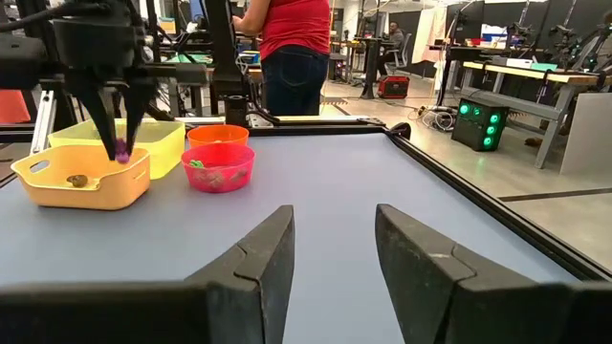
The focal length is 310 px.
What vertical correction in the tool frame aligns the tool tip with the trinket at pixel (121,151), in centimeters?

3.6 centimeters down

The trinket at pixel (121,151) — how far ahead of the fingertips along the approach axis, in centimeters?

21.1 centimeters

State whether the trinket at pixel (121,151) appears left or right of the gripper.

left

